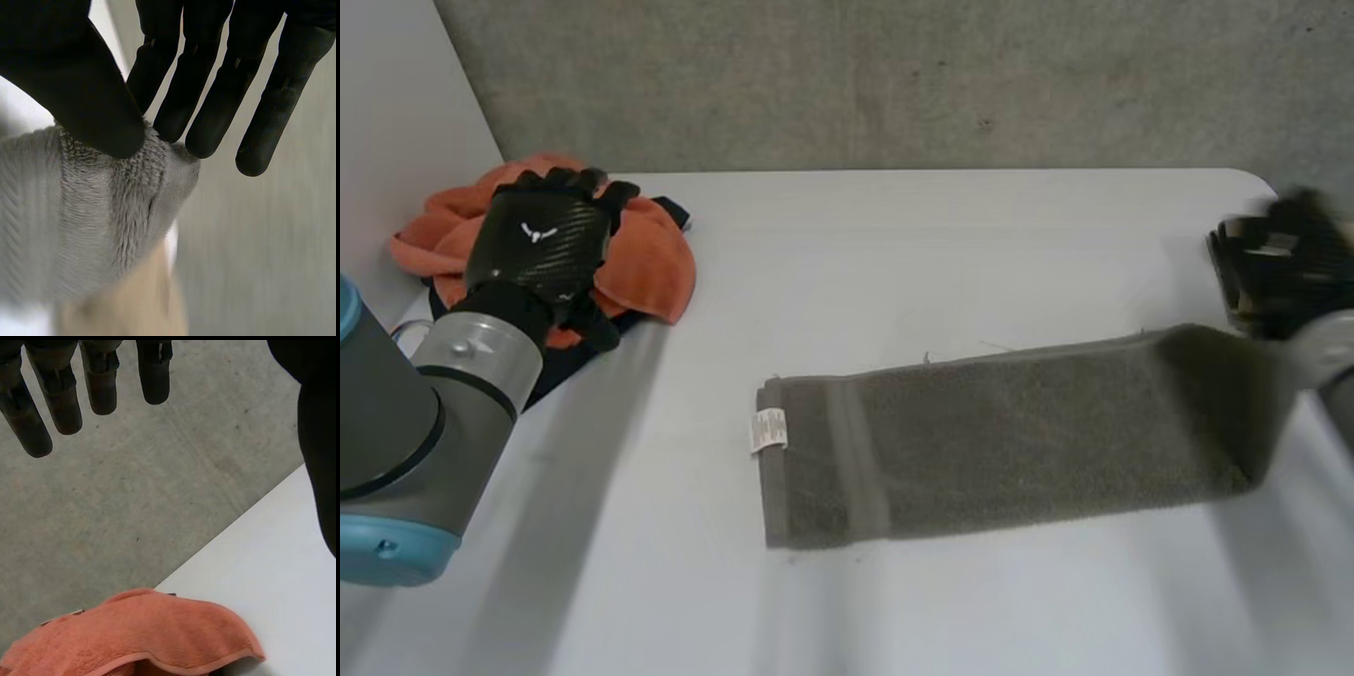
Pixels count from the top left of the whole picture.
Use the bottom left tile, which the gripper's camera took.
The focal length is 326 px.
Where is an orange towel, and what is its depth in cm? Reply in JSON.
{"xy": [123, 659], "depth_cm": 25.7}
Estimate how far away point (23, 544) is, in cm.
60.3
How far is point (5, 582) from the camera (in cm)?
60.1
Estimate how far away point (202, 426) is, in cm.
66.2
